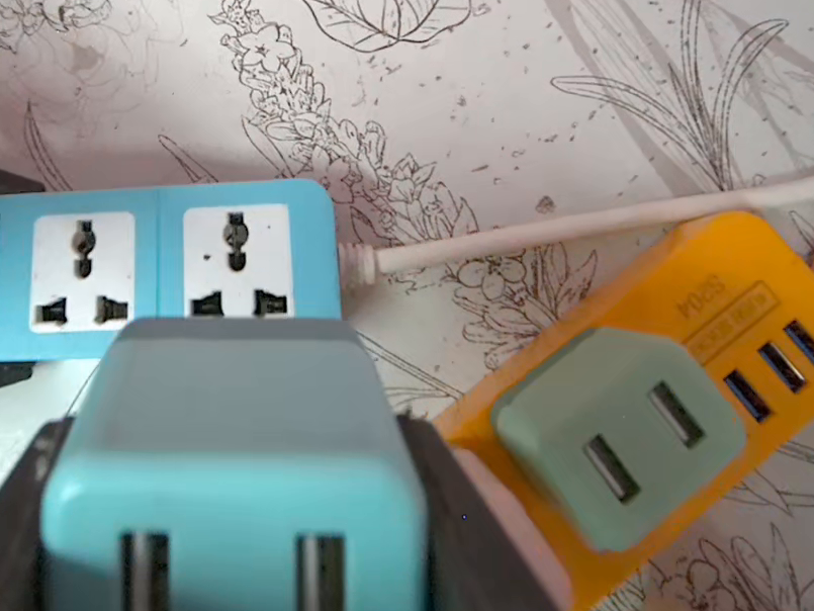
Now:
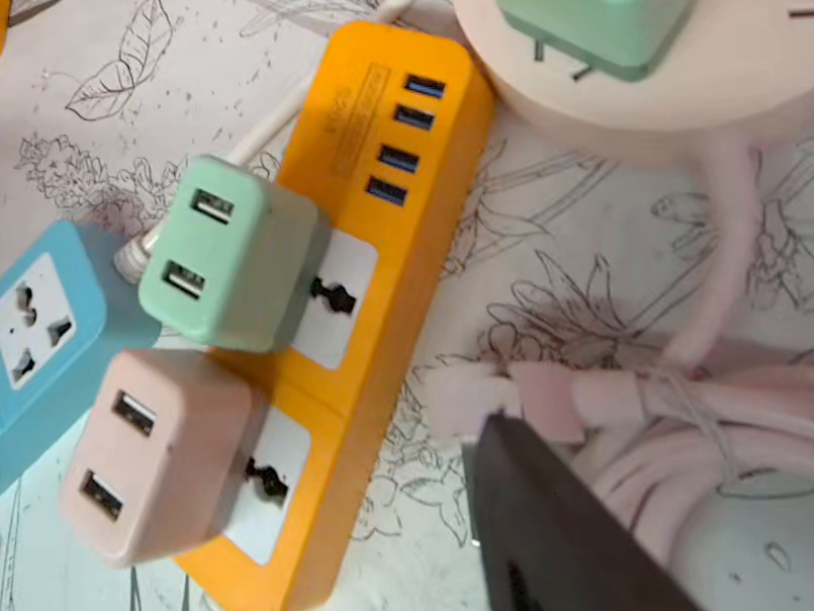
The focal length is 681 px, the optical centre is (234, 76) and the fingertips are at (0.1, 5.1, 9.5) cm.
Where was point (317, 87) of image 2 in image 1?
[682, 253]
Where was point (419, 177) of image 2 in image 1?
[760, 428]
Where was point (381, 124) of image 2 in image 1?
[744, 349]
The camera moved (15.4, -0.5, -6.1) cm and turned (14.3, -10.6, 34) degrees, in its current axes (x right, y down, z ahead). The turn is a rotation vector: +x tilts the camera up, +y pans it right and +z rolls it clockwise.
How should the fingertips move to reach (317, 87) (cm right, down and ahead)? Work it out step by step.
Match in image 1: (682, 253)
Lens distortion: small
With the camera's turn undone = (682, 253) rotated by (-14.3, 10.6, -34) degrees = (1000, 84)
Disparity in x = 1000 − 317 = 683 px
Pixels from centre = 1000 − 234 = 766 px
Depth = (focal length × move right − pixels from centre × move ahead) / disparity = (681 × 15.4 − 766 × (-6.1)) / 683 = (10487.4 − (-4672.6)) / 683 = 15160 / 683 = 22.2 cm
Right of the camera = (x − centre x) × depth / focal length = (317 − 234) × 22.2 / 681 = 2.7 cm
Down from the camera = (y − centre y) × depth / focal length = (87 − 76) × 22.2 / 681 = 0.4 cm
Offset = (right, down, depth) − fingertips = (2.7, 0.4, 22.2) − (0.1, 5.1, 9.5) = (2.6, -4.7, 12.7) cm
Between the fingers? no
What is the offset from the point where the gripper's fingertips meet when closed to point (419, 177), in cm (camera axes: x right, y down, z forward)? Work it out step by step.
Match in image 1: (760, 428)
Lens distortion: small
With the camera's turn undone = (760, 428) rotated by (-14.3, 10.6, -34) degrees = (1303, 216)
Disparity in x = 1303 − 419 = 884 px
Pixels from centre = 1303 − 234 = 1069 px
Depth = (focal length × move right − pixels from centre × move ahead) / disparity = (681 × 15.4 − 1069 × (-6.1)) / 884 = (10487.4 − (-6520.9)) / 884 = 17008.3 / 884 = 19.2 cm
Right of the camera ≈ 5.2 cm
Down from the camera ≈ 2.6 cm
Offset = (right, down, depth) − fingertips = (5.2, 2.6, 19.2) − (0.1, 5.1, 9.5) = (5.1, -2.5, 9.7) cm
Between the fingers? no
